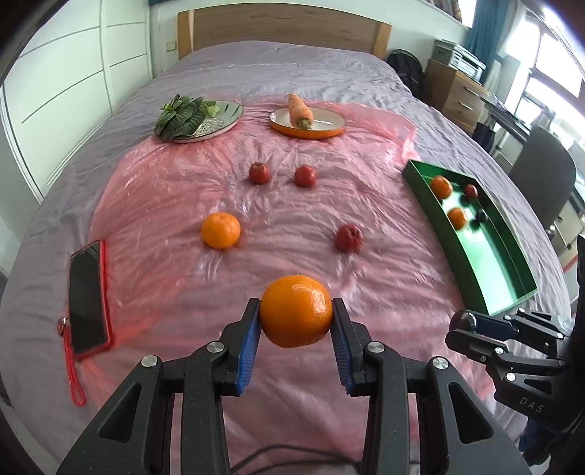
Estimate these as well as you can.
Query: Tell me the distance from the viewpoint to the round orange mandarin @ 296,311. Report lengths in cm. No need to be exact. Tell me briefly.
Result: The z-distance from the camera to the round orange mandarin @ 296,311 is 10 cm.
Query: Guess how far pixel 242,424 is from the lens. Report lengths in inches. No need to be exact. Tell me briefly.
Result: Relative to the camera, pixel 242,424 sits at a depth of 6 in.
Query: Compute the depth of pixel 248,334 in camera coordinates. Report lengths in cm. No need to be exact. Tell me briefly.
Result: The estimated depth of pixel 248,334 from the camera is 9 cm.
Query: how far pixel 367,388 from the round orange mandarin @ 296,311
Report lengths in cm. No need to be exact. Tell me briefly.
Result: The direct distance between pixel 367,388 and the round orange mandarin @ 296,311 works out to 5 cm.
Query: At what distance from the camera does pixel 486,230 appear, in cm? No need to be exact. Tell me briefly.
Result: The estimated depth of pixel 486,230 from the camera is 32 cm.
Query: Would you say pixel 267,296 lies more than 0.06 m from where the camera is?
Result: Yep.
